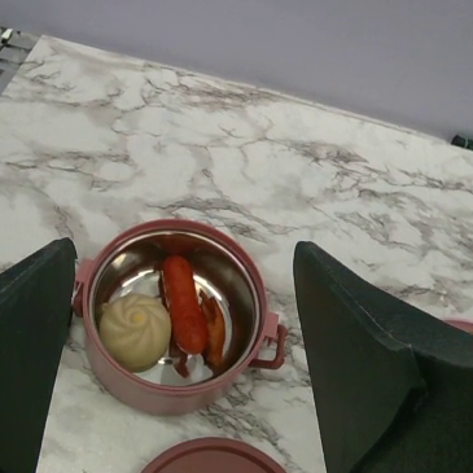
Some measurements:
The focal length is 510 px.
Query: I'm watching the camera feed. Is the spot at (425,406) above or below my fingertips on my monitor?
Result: below
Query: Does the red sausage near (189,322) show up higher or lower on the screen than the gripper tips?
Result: lower
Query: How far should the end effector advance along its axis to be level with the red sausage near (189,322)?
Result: 0.101m
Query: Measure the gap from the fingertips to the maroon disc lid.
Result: 0.299m
